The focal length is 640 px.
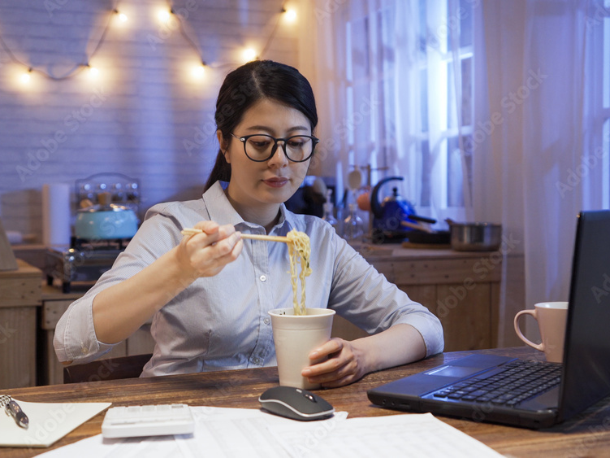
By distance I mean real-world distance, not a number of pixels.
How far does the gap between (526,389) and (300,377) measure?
337mm

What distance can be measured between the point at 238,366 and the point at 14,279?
128 cm

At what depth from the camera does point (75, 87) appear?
420cm

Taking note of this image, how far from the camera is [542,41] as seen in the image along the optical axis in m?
2.34

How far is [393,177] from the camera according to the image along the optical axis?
3.12 meters

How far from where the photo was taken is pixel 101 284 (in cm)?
121

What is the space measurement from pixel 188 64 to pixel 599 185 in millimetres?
3107

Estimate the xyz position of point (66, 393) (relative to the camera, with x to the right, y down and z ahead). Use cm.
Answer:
(-38, 26, 101)

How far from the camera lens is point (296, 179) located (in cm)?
139

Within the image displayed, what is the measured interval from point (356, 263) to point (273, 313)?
1.86ft

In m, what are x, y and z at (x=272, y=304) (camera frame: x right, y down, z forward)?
(-0.07, 0.16, 1.39)

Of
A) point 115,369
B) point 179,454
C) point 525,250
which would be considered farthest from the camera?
point 525,250

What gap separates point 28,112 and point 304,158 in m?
3.29

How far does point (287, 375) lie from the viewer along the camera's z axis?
1023 mm

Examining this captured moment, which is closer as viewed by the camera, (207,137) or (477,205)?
(477,205)

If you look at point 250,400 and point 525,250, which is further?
point 525,250

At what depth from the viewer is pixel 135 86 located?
4356mm

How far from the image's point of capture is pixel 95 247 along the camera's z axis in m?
2.53

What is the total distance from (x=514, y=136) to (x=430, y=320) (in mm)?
1430

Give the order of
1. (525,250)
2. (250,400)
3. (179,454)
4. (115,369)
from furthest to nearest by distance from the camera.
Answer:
(525,250), (115,369), (250,400), (179,454)

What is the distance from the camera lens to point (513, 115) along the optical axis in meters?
2.56

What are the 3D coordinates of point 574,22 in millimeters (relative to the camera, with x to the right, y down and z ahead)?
(920, -705, 2245)

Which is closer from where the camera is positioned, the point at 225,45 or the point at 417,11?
the point at 417,11
